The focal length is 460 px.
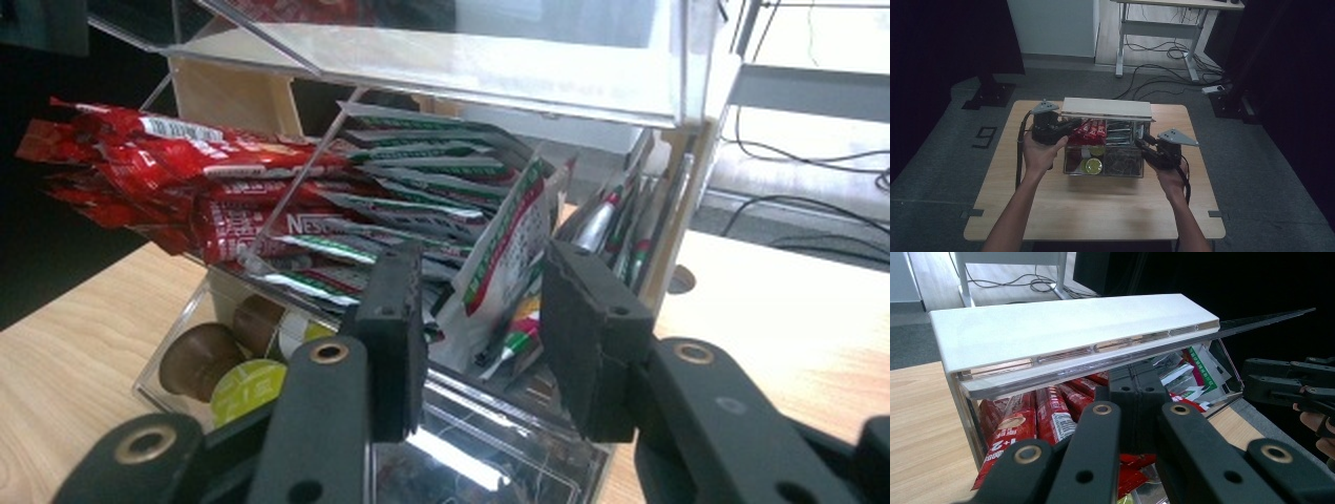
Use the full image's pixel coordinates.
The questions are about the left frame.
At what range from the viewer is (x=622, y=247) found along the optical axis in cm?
13.5

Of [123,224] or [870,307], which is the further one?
[870,307]

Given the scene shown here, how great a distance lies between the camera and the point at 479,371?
0.443 feet

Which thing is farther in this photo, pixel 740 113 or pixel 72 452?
pixel 740 113

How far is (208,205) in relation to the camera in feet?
0.526

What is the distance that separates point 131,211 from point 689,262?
453 mm

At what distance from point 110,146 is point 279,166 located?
6.9 centimetres

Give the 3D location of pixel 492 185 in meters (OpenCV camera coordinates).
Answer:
(0.019, -0.025, 0.177)

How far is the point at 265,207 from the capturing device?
177 mm

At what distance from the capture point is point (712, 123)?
0.403ft

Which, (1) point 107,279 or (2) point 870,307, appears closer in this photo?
(2) point 870,307

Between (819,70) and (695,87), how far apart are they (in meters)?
1.861

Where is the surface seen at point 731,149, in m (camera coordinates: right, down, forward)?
(1.195, -0.421, 1.886)

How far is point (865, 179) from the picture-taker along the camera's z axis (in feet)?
5.433

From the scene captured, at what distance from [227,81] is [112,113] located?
103 mm

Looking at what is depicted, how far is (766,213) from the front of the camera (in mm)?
1578

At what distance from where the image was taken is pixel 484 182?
176 millimetres
